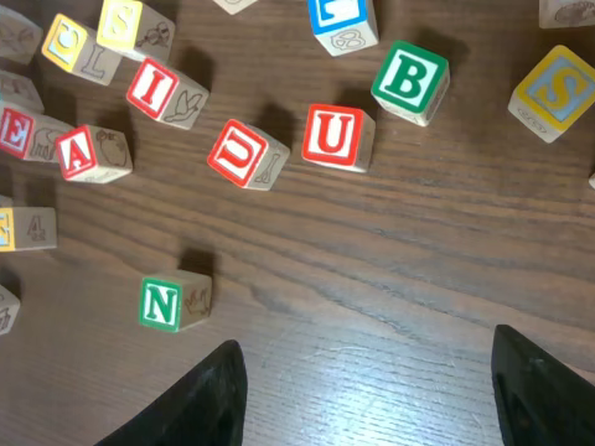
- How far should the jaws open to grab the red-lettered wooden cube near (249, 156)? Give it in inches.
- 1.5 inches
- What's the distance from my viewpoint to the red-lettered wooden cube near (249, 156)? Give it in inches.
- 8.8 inches
